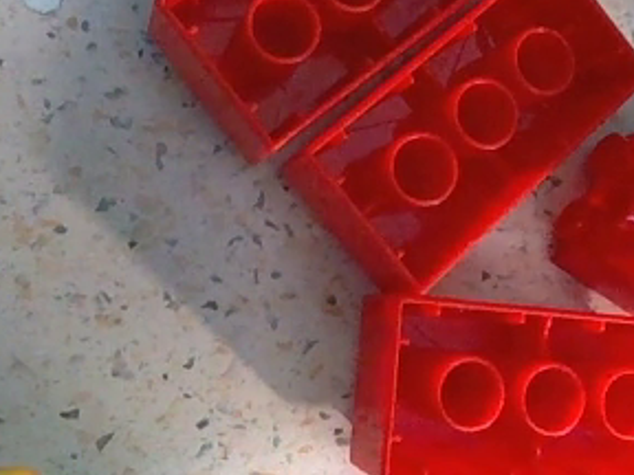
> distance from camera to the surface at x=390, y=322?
14.7 centimetres
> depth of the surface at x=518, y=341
15.5 centimetres
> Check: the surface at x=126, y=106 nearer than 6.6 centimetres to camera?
nope
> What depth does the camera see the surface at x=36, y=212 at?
15.3 centimetres
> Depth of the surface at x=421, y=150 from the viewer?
15.1 centimetres
